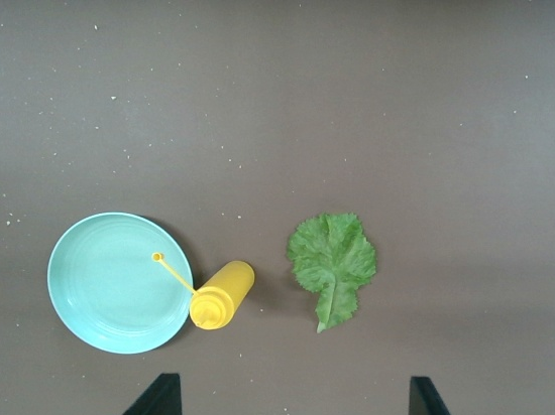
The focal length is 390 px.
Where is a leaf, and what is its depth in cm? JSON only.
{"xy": [329, 251], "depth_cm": 53.4}
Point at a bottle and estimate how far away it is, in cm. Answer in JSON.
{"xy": [215, 302], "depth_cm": 40.0}
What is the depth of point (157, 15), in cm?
49.7
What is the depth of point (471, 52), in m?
0.504
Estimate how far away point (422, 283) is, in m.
0.552
